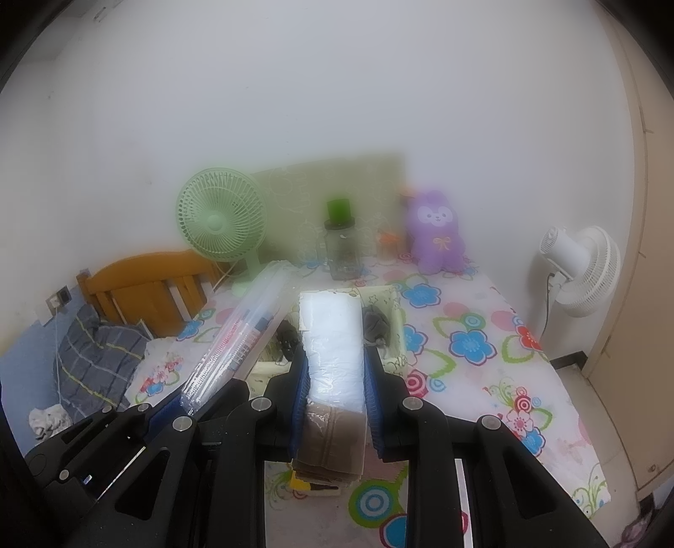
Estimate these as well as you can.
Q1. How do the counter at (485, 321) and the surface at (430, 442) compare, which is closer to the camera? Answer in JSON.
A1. {"answer": "surface at (430, 442)"}

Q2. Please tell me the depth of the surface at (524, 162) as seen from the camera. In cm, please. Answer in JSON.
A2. {"answer_cm": 55.3}

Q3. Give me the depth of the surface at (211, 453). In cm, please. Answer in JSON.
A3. {"answer_cm": 6.3}

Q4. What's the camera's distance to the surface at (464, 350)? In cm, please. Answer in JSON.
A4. {"answer_cm": 36.3}

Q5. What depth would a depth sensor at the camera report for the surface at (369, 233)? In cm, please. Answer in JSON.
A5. {"answer_cm": 71.6}

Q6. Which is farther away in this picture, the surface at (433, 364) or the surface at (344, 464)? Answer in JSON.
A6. {"answer": "surface at (433, 364)"}

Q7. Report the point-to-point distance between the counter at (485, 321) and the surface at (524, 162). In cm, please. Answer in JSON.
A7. {"answer_cm": 54.6}

